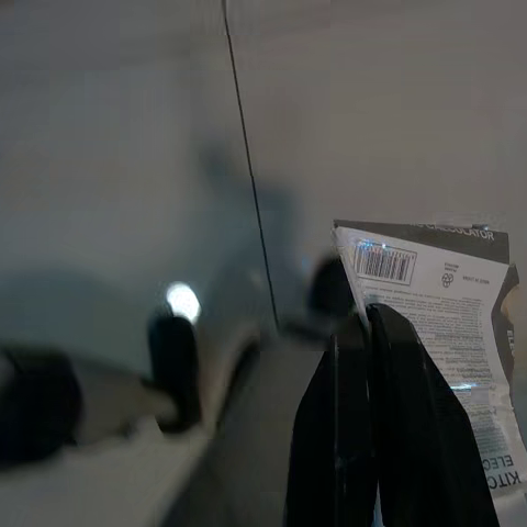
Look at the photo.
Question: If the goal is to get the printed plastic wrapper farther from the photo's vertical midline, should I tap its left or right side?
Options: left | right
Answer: left

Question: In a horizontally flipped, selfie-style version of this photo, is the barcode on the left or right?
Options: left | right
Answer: left

